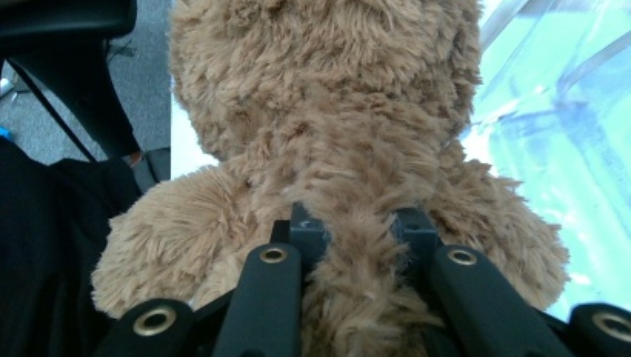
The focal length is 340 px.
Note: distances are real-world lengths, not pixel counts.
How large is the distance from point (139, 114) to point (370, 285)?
48.10 inches

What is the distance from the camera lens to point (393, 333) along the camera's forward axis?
75 millimetres

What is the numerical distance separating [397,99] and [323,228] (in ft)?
0.167

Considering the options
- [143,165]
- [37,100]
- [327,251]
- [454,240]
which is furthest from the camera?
[37,100]

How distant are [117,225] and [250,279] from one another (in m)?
0.090

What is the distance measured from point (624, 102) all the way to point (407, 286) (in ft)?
1.249

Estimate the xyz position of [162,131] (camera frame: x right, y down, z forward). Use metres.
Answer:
(-0.500, -0.153, 1.088)

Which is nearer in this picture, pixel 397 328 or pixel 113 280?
pixel 397 328

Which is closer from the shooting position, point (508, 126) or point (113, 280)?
point (113, 280)

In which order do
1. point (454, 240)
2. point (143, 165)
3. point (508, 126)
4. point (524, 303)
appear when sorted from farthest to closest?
point (143, 165)
point (508, 126)
point (454, 240)
point (524, 303)

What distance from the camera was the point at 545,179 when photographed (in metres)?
0.294

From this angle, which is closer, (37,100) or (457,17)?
(457,17)

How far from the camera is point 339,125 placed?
10.1cm

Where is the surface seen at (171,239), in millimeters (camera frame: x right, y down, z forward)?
(-51, 22, 118)

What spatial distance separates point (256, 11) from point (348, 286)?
0.275 ft

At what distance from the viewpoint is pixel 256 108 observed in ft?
0.387

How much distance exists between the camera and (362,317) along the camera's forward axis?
0.250ft

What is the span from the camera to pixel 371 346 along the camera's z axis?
0.242ft

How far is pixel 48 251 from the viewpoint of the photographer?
287 millimetres

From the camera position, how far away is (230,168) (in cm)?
13.7

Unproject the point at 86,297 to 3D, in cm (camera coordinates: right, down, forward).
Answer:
(-20.5, 10.7, 29.8)

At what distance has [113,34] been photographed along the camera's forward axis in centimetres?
33.9

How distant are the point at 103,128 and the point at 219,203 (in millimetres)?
465
